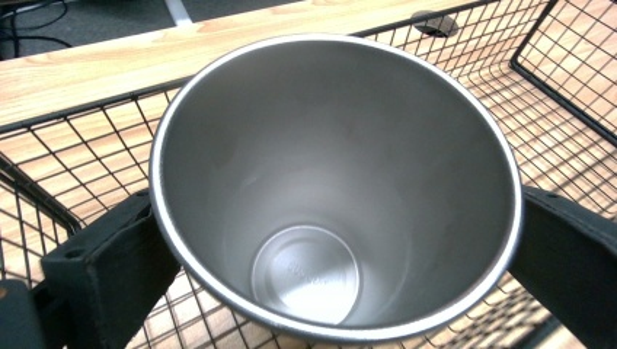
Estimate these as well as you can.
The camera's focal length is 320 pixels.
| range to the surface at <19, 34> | 123 centimetres |
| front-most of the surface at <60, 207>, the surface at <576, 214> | The surface at <576, 214> |
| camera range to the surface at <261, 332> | 15 centimetres |
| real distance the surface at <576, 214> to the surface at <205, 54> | 27 centimetres |
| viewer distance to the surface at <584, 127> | 25 centimetres |
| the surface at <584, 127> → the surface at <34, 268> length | 38 centimetres |
